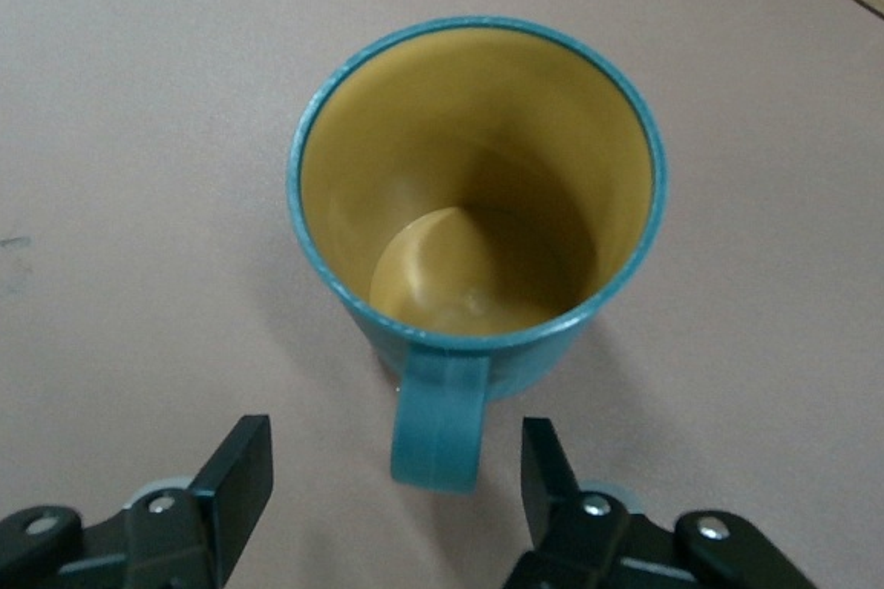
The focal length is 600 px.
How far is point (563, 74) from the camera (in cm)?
14.7
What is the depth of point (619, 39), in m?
0.27
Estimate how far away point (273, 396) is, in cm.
20.6
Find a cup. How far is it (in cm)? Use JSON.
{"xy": [477, 164], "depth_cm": 20.1}
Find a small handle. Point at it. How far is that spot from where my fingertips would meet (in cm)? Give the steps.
Where the fingertips would meet: pixel (395, 464), depth ≈ 16.4 cm
Small handle: pixel (443, 385), depth ≈ 11.8 cm
Forward = object depth − fingertip depth = 11.8 − 16.4 = -4.6 cm
Right of the fingertips ≈ 1.3 cm
Down from the fingertips ≈ -3.3 cm
Total distance = √(forward² + right² + down²) = √((-4.6)² + 1.3² + (-3.3)²) = 5.8 cm
